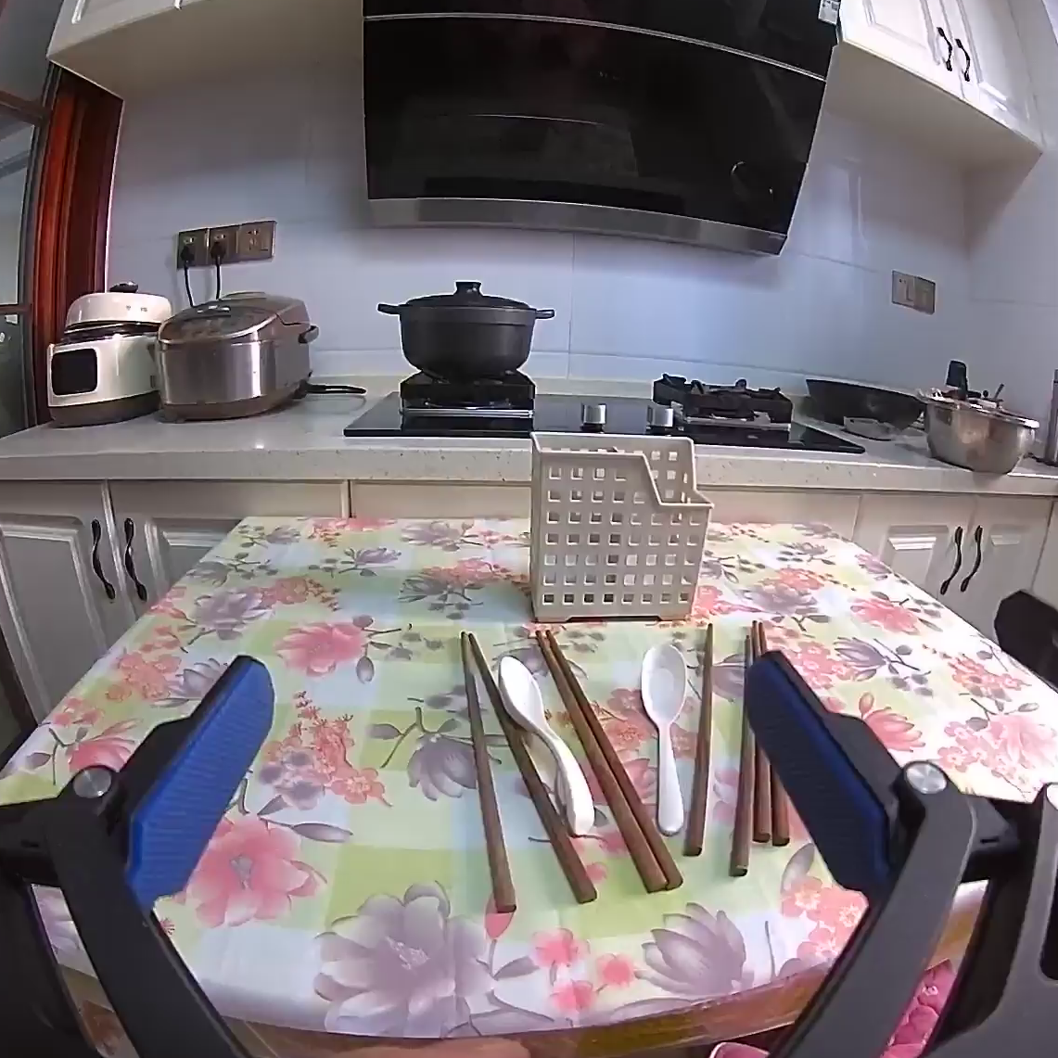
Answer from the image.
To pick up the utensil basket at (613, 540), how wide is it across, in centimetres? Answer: 14.7 centimetres
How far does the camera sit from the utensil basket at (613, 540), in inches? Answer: 18.2 inches
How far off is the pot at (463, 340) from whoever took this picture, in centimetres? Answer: 86.9 centimetres
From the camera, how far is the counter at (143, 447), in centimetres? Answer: 69.4 centimetres
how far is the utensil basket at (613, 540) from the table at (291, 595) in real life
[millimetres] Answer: 299 millimetres
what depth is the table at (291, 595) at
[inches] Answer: 20.0 inches
